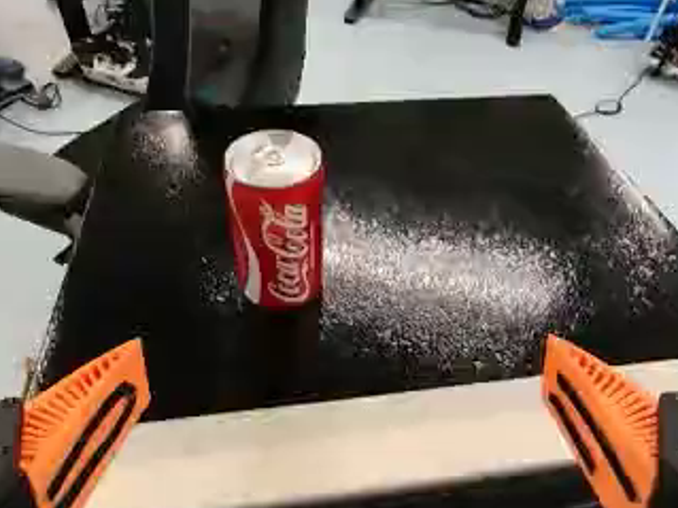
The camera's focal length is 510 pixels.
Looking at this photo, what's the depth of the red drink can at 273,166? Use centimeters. 28.2 centimeters
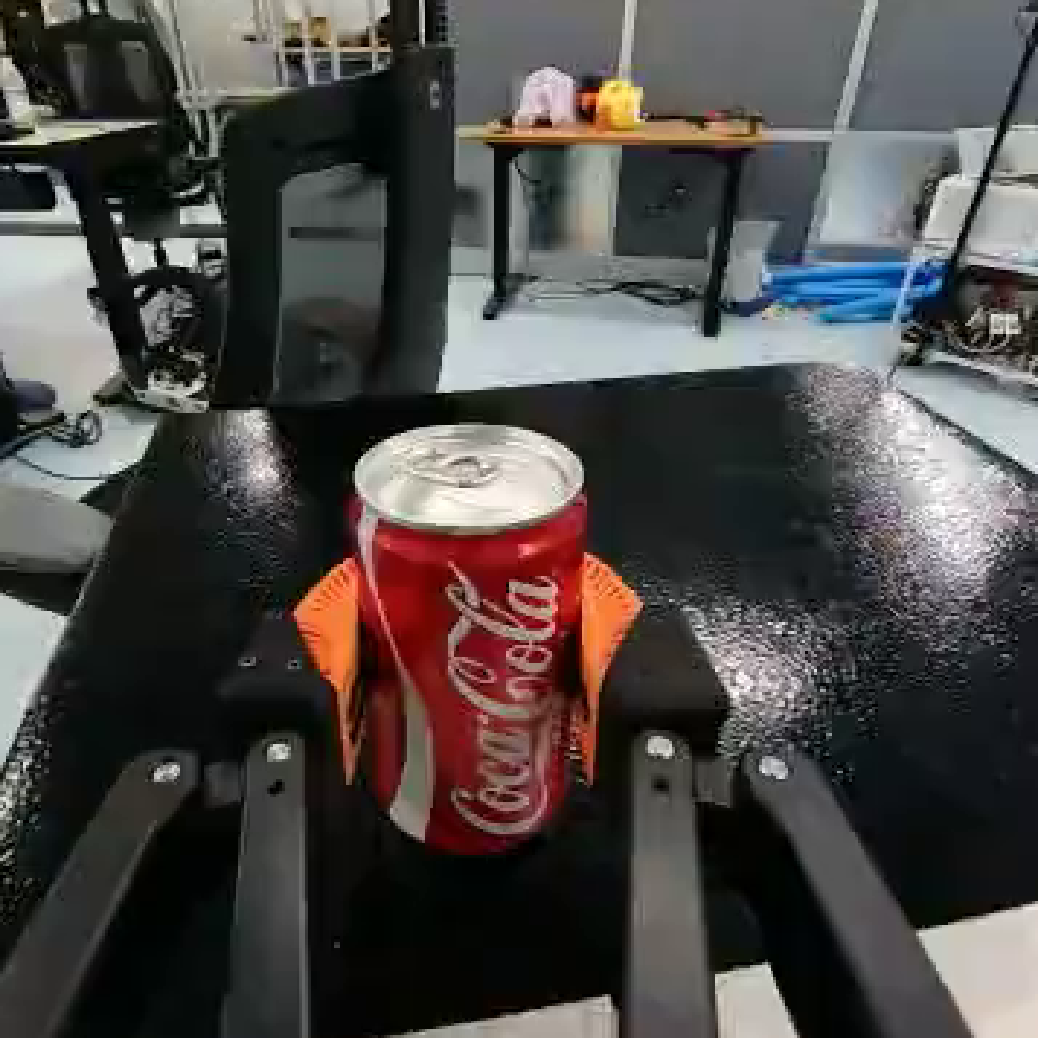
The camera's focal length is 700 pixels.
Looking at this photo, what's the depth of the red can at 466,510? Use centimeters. 15.1 centimeters
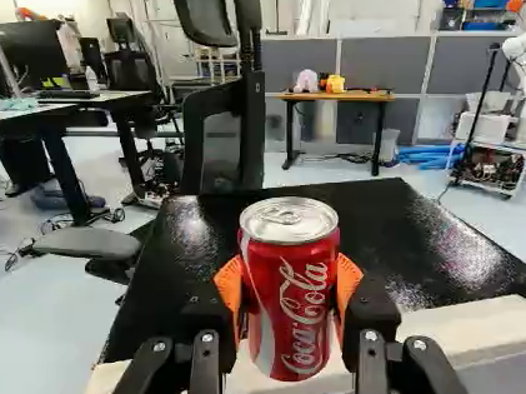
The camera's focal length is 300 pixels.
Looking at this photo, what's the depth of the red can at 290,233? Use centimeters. 15.7 centimeters
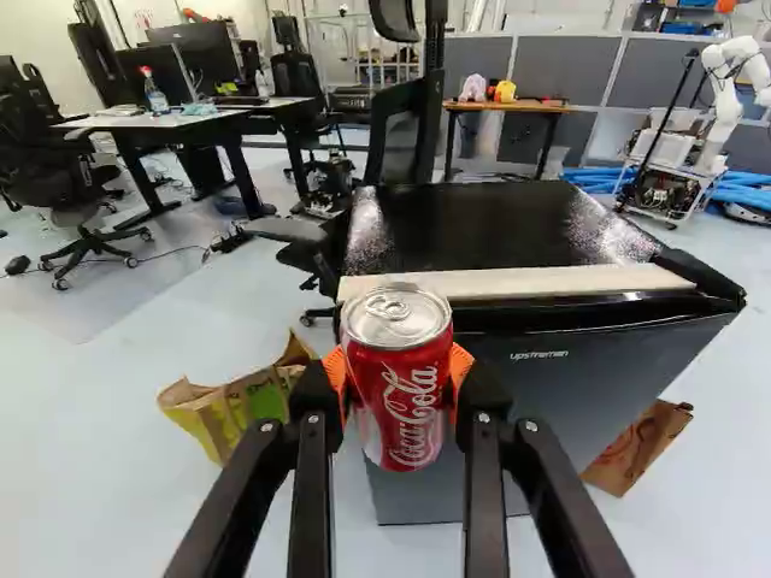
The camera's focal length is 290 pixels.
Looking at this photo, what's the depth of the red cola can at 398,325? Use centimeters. 13.9 centimeters
